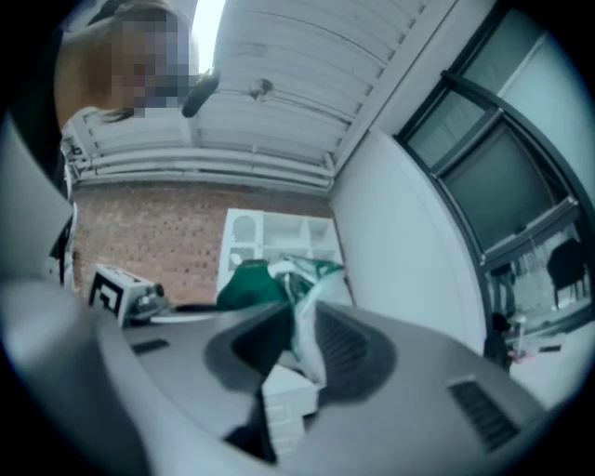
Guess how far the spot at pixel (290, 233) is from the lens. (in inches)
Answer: It's 56.9 inches away.
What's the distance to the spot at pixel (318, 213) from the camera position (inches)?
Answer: I'd estimate 71.5 inches.
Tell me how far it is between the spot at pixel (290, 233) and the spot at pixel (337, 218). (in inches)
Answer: That's roughly 29.5 inches.
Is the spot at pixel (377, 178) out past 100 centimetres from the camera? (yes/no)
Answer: yes
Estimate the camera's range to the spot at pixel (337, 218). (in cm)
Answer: Somewhere near 184.9 centimetres.
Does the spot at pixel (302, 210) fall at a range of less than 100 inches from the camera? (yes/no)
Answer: yes
